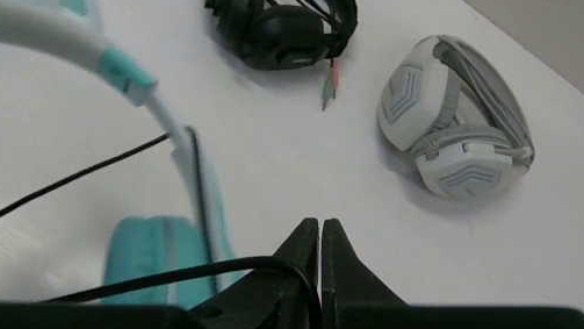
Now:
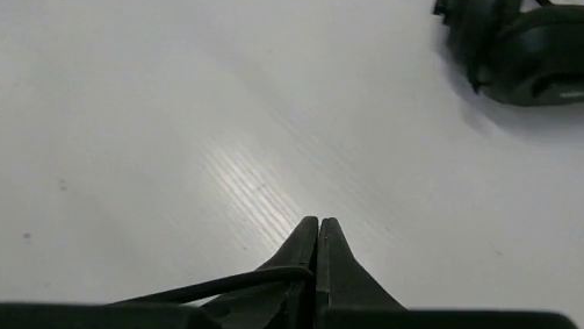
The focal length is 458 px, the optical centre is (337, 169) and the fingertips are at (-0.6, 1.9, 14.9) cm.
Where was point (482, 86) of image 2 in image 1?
[246, 57]
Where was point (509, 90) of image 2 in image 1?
[263, 58]
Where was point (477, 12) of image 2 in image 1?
[238, 7]
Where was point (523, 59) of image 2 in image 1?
[269, 38]
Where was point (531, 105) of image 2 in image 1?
[275, 69]
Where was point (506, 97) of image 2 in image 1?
[262, 63]
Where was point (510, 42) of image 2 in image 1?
[260, 27]
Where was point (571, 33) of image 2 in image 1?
[295, 21]
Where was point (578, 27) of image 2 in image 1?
[298, 18]
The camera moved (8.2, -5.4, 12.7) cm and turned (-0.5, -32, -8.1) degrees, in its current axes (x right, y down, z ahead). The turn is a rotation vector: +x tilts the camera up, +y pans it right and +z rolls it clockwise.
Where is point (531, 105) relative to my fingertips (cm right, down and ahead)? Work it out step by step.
Same point in image 1: (275, 69)
Lens distortion: small
With the camera's turn undone = (275, 69) rotated by (0.5, 32, 8.1) degrees = (561, 66)
Parallax in y = 66 - 105 = -39 px
Pixels from centre = 66 - 169 = -103 px
Depth = (focal length × move down - pixels from centre × move ahead) / parallax = (458 × (-5.4) - (-103) × 12.7) / (-39) = (-2473.2 - (-1308.1)) / (-39) = -1165.1 / (-39) = 29.9 cm
Right of the camera = (x - centre x) × depth / focal length = (531 - 337) × 29.9 / 458 = 12.7 cm
Down from the camera = (y - centre y) × depth / focal length = (105 - 169) × 29.9 / 458 = -4.2 cm
From the fingertips = (right, down, depth) - fingertips = (12.7, -4.2, 29.9) - (-0.6, 1.9, 14.9) = (13.3, -6.1, 15.0) cm
Is that point where the fingertips would close? no
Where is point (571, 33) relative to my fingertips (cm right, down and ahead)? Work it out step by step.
Same point in image 1: (295, 21)
Lens distortion: small, but the shift is too small to rely on once the turn is undone
Estimated depth ≈ 26.6 cm
Right of the camera ≈ 13.8 cm
Down from the camera ≈ -8.0 cm
From the fingertips = (right, down, depth) - fingertips = (13.8, -8.0, 26.6) - (-0.6, 1.9, 14.9) = (14.4, -9.9, 11.7) cm
Is that point where the fingertips would close? no
